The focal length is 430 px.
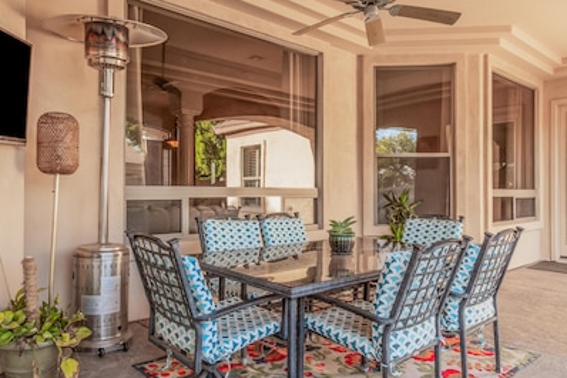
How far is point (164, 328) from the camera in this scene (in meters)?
2.18

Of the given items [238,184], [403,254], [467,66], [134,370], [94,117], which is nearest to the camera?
[403,254]

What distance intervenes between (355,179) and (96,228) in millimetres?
3299

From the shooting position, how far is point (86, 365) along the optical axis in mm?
2745

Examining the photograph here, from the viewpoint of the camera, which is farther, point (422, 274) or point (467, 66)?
point (467, 66)

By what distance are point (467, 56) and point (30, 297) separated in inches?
214

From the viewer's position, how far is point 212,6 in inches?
163

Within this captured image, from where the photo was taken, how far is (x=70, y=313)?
3144mm

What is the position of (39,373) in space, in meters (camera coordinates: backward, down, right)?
(-2.27, 0.99, -1.31)

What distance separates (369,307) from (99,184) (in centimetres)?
217

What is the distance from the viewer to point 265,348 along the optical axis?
309 centimetres

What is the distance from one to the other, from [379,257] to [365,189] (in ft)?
9.23

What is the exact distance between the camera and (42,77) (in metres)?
3.12

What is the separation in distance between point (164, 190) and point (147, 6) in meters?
1.61

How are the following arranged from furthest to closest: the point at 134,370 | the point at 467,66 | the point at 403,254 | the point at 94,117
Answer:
the point at 467,66 → the point at 94,117 → the point at 134,370 → the point at 403,254

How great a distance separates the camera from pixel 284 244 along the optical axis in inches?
141

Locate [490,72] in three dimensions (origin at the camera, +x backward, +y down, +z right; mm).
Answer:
(-5726, -1501, 2658)

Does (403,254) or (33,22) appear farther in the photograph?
(33,22)

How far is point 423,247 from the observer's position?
1.93 m

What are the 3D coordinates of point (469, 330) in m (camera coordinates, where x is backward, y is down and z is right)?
(-2.57, 0.82, 1.08)

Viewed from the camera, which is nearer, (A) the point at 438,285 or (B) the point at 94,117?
(A) the point at 438,285

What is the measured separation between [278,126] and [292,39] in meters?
0.98

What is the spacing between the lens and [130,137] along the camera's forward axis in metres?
3.61
